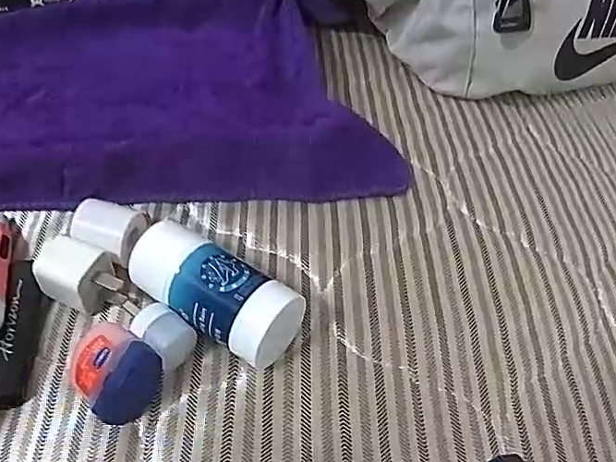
**Question:** Find the true width of the blue label at (214, 283).
**Answer:** 3 centimetres.

**Question:** Work out whether the purple towel at (158, 95) or the blue label at (214, 283) is the more distant one.
(A) the blue label (B) the purple towel
**Answer:** (B)

